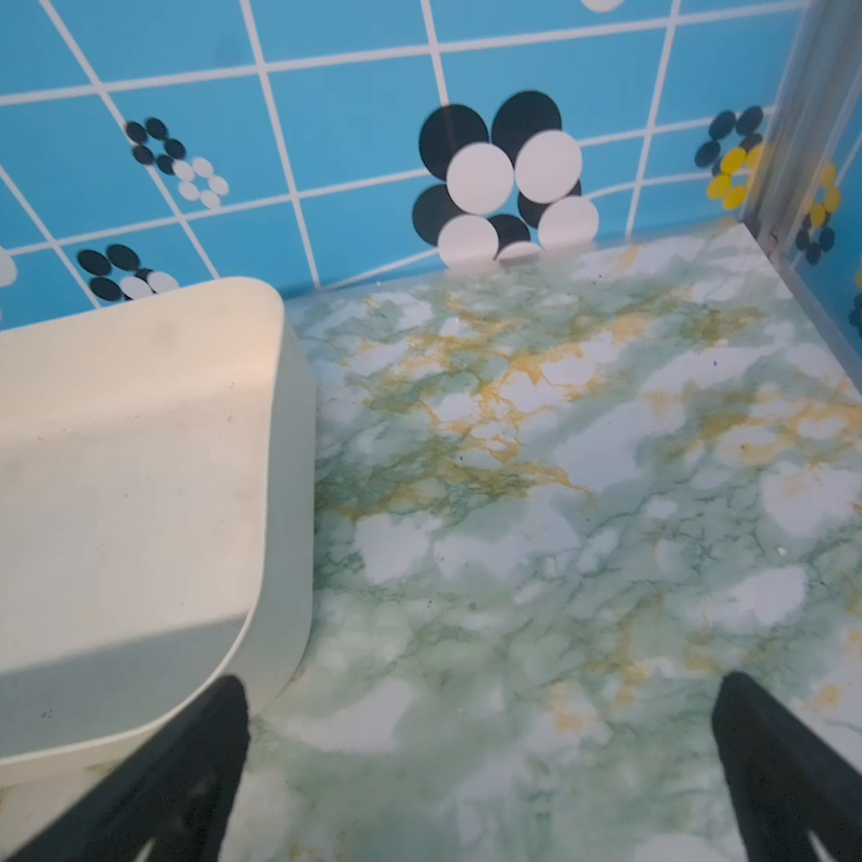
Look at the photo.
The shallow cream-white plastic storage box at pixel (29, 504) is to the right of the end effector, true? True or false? false
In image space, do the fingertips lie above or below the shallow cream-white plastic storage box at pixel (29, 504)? below
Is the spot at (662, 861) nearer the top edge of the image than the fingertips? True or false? false
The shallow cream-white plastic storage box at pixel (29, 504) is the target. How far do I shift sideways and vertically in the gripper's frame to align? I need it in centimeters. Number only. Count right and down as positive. (-29.8, 10.2)
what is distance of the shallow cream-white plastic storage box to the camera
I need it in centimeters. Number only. 32.5
